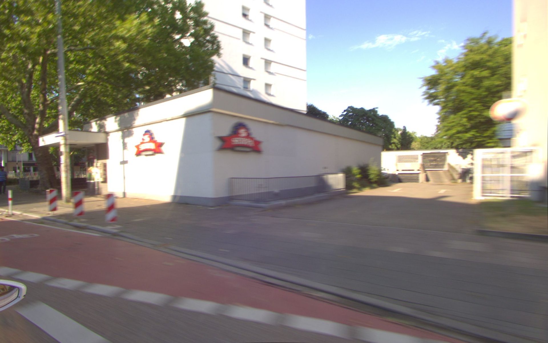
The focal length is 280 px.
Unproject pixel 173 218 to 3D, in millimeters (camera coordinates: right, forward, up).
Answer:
(-3128, 8721, -1246)

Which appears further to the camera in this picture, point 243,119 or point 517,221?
point 243,119

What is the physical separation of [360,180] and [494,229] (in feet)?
52.7

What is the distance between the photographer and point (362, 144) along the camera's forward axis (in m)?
23.8

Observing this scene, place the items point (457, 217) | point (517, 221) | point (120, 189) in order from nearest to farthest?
point (517, 221) < point (457, 217) < point (120, 189)

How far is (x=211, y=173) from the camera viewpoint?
35.4 ft

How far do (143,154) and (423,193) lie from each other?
55.5 ft

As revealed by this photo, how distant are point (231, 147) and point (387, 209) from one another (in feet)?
21.2

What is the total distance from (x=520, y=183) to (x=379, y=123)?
178 feet

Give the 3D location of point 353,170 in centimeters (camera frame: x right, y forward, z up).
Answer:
(550, 1959, 44)

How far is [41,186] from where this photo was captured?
1896 cm

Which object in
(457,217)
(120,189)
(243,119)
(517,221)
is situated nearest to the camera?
(517,221)

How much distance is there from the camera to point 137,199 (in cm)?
1380

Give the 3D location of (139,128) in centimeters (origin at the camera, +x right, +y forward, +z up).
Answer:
(-674, 1400, 230)

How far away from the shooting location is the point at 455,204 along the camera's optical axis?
1139 centimetres

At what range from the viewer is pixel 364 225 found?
24.0 ft

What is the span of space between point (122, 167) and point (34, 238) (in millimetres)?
9218

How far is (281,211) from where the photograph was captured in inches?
398

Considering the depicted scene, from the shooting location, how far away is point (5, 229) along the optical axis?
7.70 m

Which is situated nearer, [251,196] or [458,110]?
[251,196]

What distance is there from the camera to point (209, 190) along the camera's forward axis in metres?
10.9

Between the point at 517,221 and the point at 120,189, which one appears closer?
the point at 517,221

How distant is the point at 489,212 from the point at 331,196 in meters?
7.90
